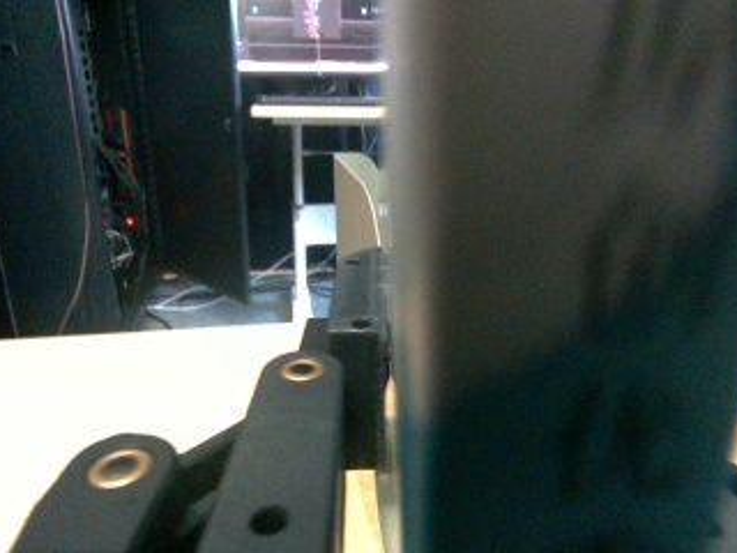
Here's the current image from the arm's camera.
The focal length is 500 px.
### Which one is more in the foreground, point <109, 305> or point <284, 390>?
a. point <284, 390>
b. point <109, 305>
a. point <284, 390>

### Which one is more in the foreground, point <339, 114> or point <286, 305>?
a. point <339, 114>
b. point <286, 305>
a. point <339, 114>

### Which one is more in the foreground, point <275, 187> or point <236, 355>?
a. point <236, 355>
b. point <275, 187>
a. point <236, 355>

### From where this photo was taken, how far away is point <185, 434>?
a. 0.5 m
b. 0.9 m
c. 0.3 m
c. 0.3 m

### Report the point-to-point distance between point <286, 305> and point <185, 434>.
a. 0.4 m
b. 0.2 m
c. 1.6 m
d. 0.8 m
c. 1.6 m

